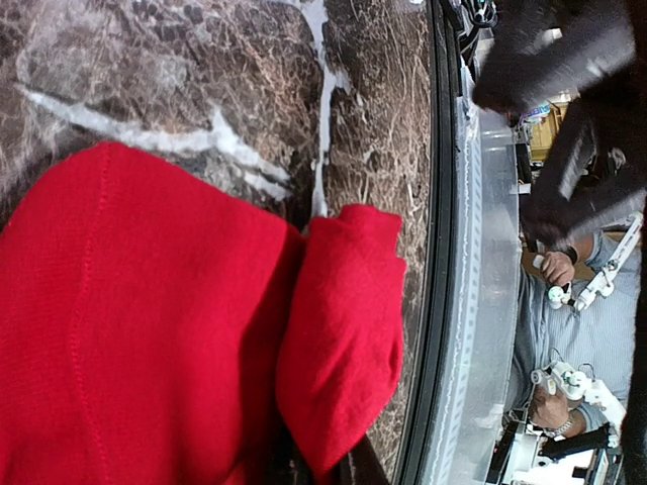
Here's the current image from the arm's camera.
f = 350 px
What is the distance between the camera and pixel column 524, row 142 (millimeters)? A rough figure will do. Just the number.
631
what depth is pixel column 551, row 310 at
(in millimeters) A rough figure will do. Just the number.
747
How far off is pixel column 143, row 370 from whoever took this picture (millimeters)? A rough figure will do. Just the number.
56
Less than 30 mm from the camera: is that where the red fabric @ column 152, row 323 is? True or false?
False
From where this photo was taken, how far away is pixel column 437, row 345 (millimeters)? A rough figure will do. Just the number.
199
